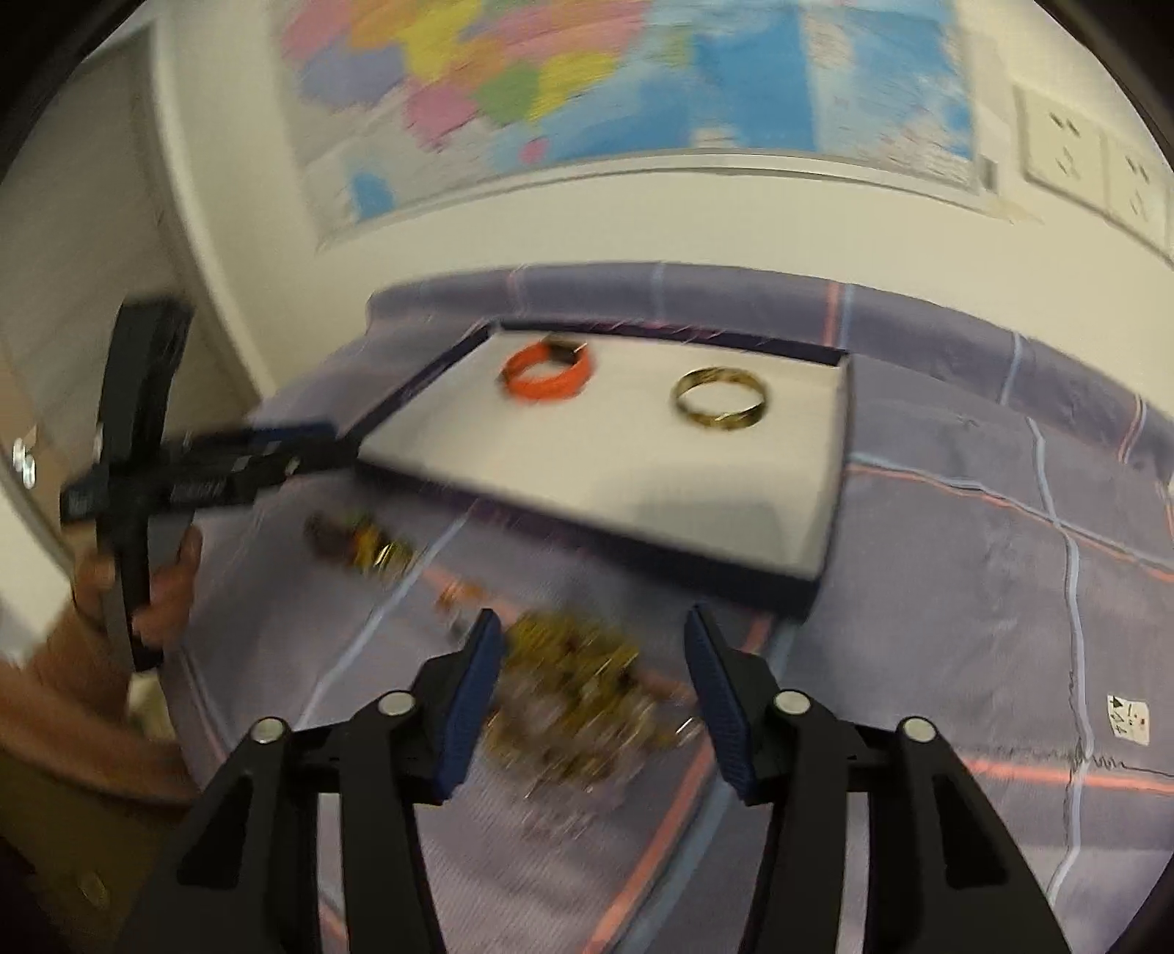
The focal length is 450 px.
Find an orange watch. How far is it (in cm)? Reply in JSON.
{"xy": [560, 385], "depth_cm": 29.7}
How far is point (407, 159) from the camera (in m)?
0.408
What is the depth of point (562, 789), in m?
0.135
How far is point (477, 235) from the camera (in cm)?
45.7
